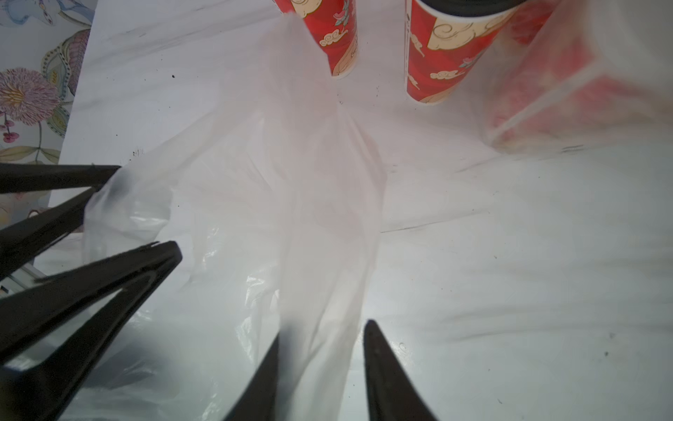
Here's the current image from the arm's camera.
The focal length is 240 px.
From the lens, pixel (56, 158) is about 19.1 in away.
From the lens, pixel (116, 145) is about 15.9 in away.
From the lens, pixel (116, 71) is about 16.0 in away.
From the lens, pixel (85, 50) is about 18.7 in away.
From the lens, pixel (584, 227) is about 9.7 in away.
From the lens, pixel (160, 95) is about 15.0 in away.
